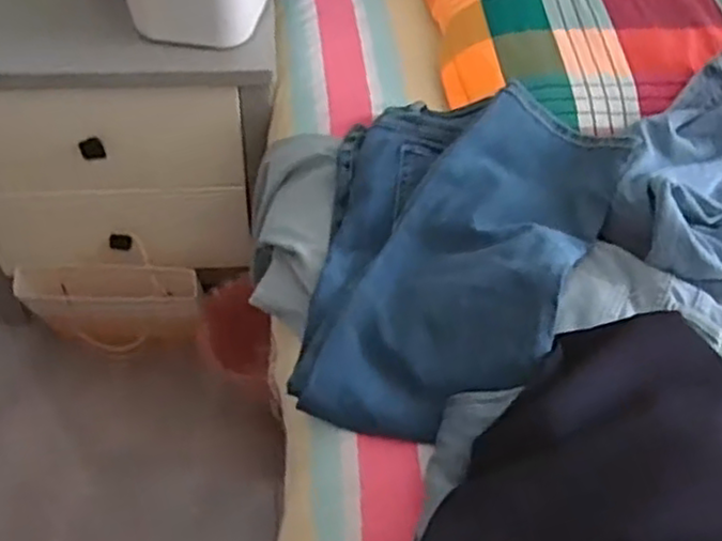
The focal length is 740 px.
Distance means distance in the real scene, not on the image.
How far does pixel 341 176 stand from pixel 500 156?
0.172 meters

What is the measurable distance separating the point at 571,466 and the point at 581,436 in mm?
28

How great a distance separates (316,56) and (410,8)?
0.173m

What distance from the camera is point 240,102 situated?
3.097ft

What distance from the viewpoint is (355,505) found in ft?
1.982

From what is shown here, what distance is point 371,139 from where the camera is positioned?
820 mm

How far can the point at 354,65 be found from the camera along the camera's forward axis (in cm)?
97.2

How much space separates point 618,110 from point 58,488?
101.8 centimetres

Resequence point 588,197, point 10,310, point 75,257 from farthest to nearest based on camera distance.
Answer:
point 10,310, point 75,257, point 588,197

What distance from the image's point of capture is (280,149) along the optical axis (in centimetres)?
86.9

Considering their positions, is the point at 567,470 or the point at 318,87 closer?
the point at 567,470

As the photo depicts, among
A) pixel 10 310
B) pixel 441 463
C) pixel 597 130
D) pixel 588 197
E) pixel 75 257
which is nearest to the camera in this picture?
pixel 441 463

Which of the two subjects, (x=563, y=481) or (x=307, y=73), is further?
(x=307, y=73)

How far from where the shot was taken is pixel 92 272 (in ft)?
3.406

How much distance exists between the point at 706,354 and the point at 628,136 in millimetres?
301

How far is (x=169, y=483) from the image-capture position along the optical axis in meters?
1.032

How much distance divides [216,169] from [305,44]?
206 millimetres

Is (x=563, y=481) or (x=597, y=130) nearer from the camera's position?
(x=563, y=481)

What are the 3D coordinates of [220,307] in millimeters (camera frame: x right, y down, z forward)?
(-201, 55, 1070)

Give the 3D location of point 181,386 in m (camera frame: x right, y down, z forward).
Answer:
(-0.258, 0.168, 1.064)

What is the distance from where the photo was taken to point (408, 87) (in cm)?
96.1

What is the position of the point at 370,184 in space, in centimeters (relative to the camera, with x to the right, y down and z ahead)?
(1.0, -8.8, 77.1)

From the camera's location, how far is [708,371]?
1.961ft
